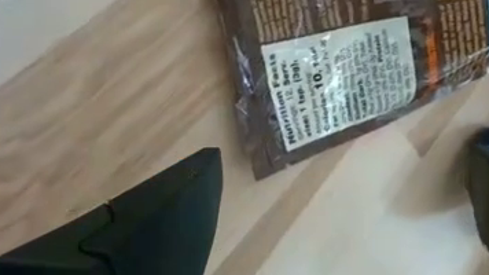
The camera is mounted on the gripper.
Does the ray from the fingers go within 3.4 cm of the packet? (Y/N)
Y.
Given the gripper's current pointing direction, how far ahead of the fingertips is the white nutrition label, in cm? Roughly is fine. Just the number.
7
